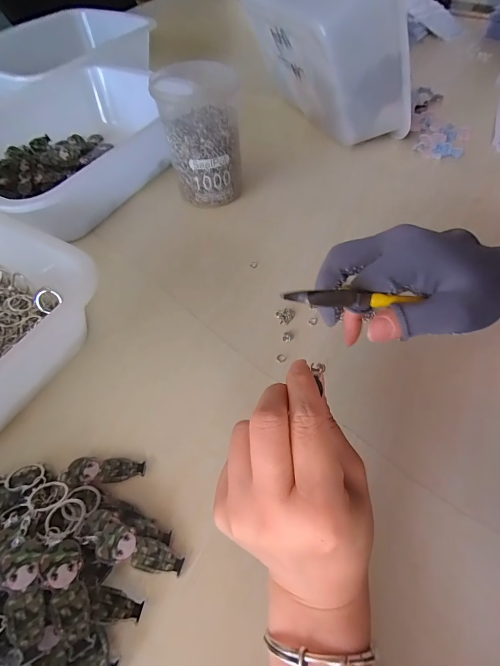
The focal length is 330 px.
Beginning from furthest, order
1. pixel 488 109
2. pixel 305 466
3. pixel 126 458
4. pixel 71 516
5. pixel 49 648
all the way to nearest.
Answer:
pixel 488 109 → pixel 126 458 → pixel 71 516 → pixel 49 648 → pixel 305 466

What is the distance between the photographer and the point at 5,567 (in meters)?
0.207

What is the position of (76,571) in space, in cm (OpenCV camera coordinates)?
(-10.9, 14.9, 21.3)

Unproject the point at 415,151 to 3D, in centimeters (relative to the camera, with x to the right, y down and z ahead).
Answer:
(26.0, -28.5, 50.0)

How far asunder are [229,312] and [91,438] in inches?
6.73

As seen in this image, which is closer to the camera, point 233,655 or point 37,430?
point 233,655

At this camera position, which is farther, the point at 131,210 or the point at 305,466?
the point at 131,210

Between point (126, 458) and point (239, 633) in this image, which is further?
point (126, 458)

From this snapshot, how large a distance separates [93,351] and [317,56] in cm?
44.4

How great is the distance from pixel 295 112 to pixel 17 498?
732mm

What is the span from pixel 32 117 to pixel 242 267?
0.487m

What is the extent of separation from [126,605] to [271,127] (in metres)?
0.794

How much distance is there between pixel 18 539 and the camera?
217 millimetres

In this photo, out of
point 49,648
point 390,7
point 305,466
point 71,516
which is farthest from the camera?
point 390,7

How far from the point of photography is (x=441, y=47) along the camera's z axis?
77.2cm

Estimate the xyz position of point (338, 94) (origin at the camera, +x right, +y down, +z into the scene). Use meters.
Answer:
(0.119, -0.320, 0.430)

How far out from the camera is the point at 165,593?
8.80 inches

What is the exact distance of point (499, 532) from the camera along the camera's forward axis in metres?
0.231

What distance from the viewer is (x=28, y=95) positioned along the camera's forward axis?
53.9 cm

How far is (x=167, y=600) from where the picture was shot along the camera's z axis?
0.726ft

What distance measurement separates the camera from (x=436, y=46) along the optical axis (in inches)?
30.31

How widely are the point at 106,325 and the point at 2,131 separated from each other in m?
0.468

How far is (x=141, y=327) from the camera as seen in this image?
349 mm
